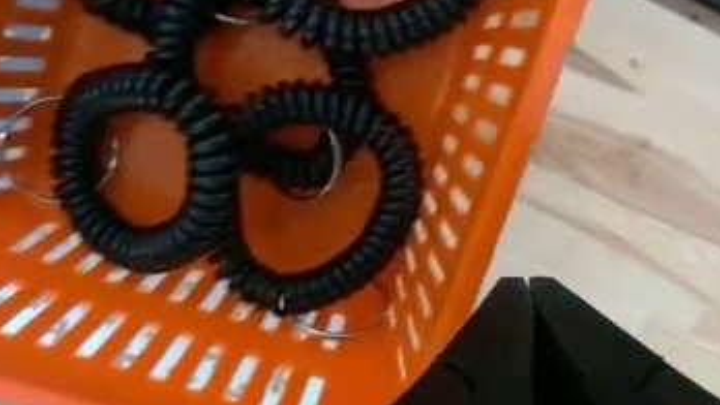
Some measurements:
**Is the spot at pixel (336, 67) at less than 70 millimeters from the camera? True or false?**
false

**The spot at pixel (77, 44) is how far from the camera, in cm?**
16.2

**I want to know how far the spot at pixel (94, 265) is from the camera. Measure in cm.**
15.3

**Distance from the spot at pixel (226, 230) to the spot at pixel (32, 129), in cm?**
5.2

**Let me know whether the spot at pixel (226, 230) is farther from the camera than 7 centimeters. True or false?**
true

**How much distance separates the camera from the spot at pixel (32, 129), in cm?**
16.2

